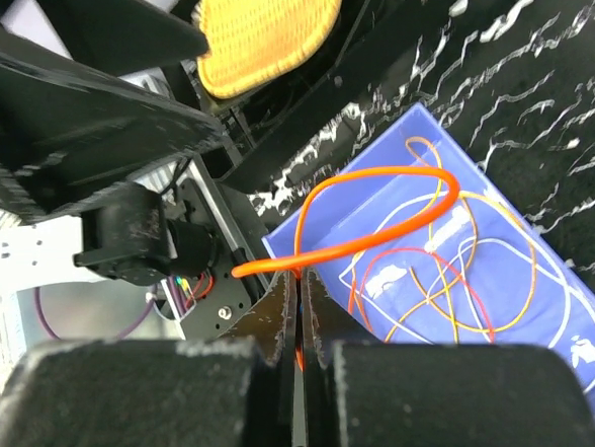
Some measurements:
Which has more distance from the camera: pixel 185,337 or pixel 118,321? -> pixel 118,321
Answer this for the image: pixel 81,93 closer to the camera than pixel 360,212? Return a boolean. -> True
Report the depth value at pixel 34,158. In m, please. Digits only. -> 0.149
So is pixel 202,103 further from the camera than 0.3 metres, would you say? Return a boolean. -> True
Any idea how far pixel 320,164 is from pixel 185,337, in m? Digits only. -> 0.255
